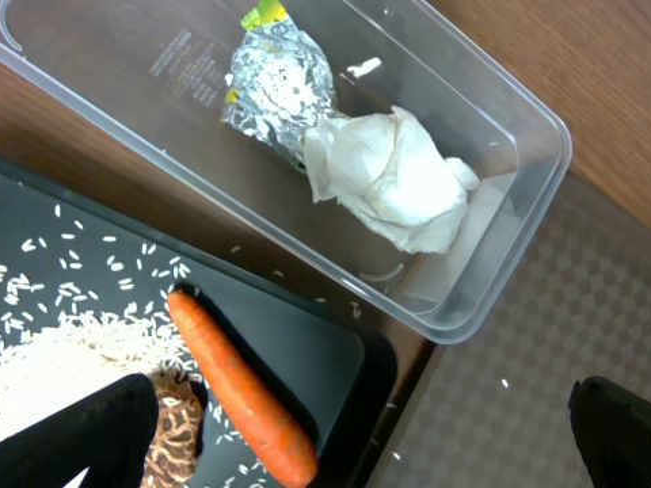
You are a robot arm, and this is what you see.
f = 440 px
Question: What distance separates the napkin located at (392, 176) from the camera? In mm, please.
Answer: About 264 mm.

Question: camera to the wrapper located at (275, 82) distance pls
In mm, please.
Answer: About 250 mm from the camera.

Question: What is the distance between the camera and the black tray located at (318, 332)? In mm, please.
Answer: I'd estimate 288 mm.

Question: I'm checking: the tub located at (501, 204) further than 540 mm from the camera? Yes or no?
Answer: no

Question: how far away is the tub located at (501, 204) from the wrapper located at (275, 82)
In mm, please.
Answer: Roughly 145 mm.

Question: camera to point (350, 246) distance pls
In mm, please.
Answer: The camera is 294 mm from point (350, 246).

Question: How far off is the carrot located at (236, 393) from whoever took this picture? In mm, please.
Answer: About 260 mm.

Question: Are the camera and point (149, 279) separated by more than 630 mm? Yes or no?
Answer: no

